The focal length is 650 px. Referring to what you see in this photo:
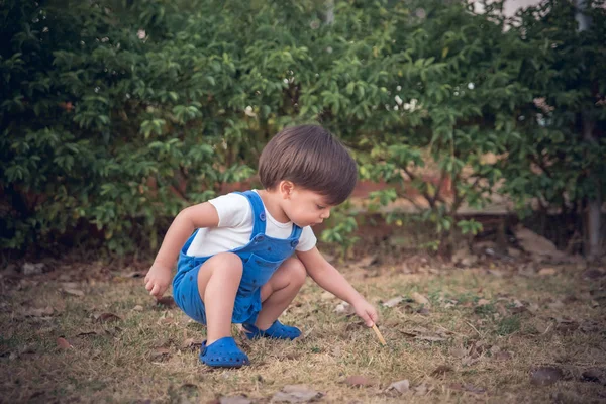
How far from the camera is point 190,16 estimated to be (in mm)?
4516

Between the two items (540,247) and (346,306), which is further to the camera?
(540,247)

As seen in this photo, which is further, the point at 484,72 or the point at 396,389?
the point at 484,72

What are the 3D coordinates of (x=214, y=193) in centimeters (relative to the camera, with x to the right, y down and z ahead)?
(-62, -6, 455)

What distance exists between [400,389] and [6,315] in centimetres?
203

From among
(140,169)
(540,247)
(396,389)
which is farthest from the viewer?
(540,247)

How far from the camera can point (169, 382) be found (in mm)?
2234

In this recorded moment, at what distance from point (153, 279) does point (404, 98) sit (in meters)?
2.84

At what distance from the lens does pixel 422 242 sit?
16.9 feet

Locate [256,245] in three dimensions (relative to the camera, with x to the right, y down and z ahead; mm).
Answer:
(-188, 176, 2609)

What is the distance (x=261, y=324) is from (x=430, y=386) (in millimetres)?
890

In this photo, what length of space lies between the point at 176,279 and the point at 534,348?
152 cm

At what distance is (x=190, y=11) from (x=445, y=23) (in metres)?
1.84

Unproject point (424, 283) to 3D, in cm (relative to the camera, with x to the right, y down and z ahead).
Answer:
(79, 53, 425)

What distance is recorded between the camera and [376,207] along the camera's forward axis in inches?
187

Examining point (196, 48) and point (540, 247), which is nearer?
point (196, 48)

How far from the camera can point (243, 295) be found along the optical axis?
2.71 metres

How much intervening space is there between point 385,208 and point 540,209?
4.26ft

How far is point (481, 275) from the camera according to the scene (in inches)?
181

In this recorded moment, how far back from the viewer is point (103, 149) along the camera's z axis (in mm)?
4418

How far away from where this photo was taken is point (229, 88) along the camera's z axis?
4559mm

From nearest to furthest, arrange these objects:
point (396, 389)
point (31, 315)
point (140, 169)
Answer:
point (396, 389) < point (31, 315) < point (140, 169)

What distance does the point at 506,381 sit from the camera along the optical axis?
232 centimetres
